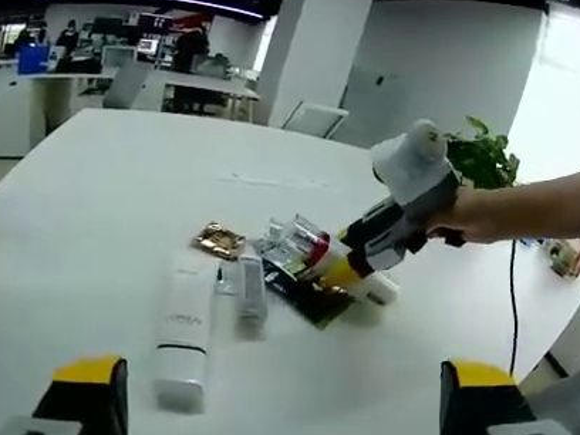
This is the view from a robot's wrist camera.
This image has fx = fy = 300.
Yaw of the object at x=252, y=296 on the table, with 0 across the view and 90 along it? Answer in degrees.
84
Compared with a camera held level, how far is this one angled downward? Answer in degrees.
26
